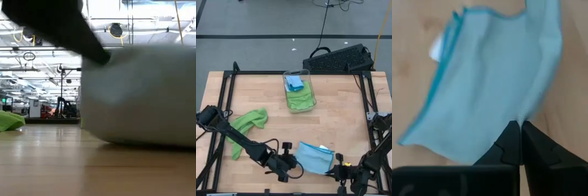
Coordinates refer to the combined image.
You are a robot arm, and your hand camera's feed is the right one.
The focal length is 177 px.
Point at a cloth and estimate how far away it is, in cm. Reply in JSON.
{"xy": [491, 81], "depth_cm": 20.9}
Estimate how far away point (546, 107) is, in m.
0.196
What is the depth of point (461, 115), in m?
0.199
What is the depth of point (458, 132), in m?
0.193
